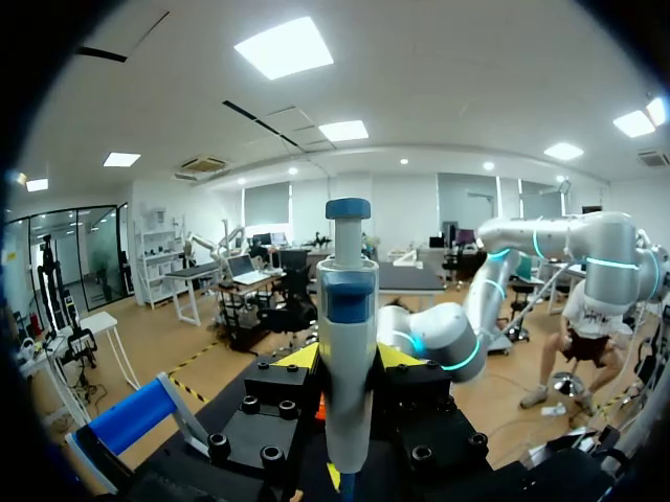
<question>What is the depth value of point column 498, row 210 in m? Round it. Number only.</question>
<answer>4.5</answer>
<question>the camera and point column 472, row 159 less than 6 meters apart? (Y/N)</question>
<answer>Y</answer>
<question>Depth of point column 201, row 189 from the viewer in m? Round it. Number only.</question>
<answer>4.6</answer>
<question>point column 173, row 146 vs point column 204, row 190, which is further away</question>
<answer>point column 204, row 190</answer>
<question>Compute the depth of point column 406, row 149 in camera coordinates. (in m) Round it. Number only.</question>
<answer>3.3</answer>
